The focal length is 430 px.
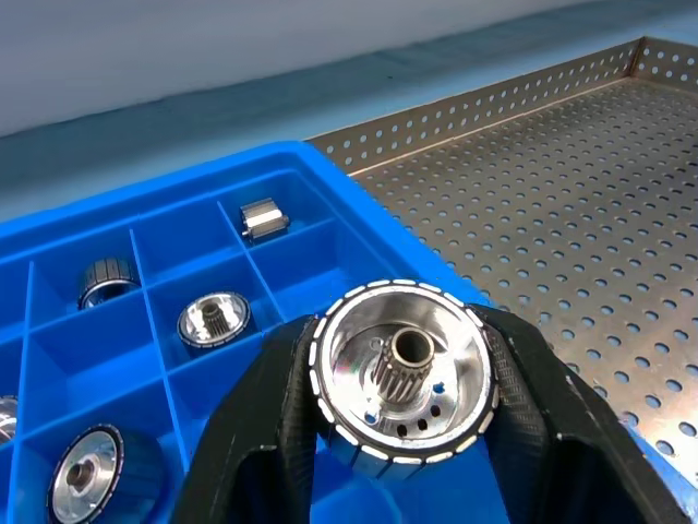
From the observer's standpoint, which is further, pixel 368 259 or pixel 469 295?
pixel 368 259

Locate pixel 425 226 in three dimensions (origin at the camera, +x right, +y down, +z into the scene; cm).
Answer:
(5.4, -2.8, 30.5)

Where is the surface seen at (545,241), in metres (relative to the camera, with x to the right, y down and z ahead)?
(0.131, -0.016, 0.285)

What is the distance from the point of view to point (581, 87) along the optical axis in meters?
0.463

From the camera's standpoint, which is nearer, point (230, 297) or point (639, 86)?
point (230, 297)

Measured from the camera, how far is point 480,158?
14.76 inches

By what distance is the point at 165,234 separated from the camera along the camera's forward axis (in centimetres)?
23.7

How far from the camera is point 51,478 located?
0.149 meters

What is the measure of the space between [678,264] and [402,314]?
25.0 cm

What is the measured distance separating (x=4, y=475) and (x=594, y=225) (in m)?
0.342

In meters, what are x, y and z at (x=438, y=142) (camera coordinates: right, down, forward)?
(0.084, -0.116, 0.401)

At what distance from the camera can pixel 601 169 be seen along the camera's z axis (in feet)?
1.128

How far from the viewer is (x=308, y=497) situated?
0.248 feet

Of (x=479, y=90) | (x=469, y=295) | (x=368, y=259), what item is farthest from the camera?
(x=479, y=90)

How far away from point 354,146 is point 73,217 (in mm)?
223

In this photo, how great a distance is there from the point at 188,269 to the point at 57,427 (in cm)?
11.2

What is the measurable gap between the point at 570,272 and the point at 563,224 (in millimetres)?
50

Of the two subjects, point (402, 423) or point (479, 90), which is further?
point (479, 90)

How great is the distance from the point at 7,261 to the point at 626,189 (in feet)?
1.303

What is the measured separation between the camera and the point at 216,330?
194 mm

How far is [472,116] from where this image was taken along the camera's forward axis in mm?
407

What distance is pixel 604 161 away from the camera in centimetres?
35.6

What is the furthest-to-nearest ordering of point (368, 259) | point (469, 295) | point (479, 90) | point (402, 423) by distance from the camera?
point (479, 90)
point (368, 259)
point (469, 295)
point (402, 423)
